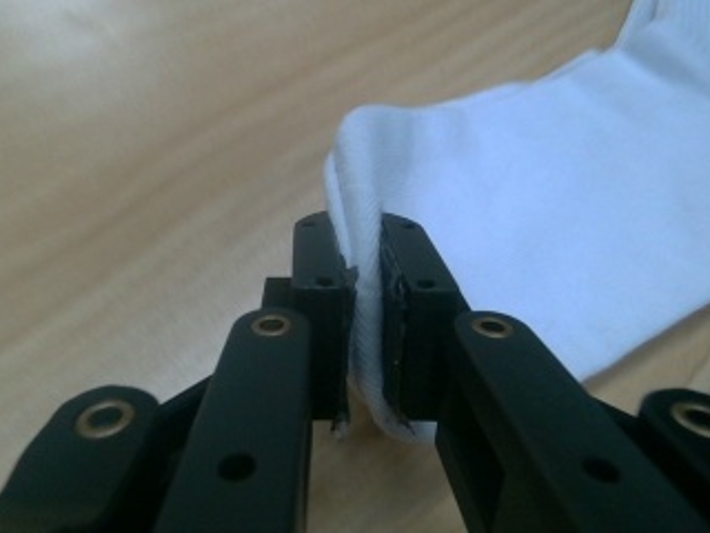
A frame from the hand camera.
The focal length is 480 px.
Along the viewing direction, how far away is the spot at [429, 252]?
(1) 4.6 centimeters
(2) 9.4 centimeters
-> 2
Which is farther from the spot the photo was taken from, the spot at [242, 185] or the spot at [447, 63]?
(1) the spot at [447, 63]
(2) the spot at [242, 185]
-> 1
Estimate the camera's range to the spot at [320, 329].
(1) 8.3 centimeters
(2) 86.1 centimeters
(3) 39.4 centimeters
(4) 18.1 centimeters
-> 1
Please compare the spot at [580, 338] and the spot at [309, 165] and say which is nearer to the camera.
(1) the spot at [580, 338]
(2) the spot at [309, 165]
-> 1
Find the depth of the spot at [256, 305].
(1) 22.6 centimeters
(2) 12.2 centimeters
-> 2
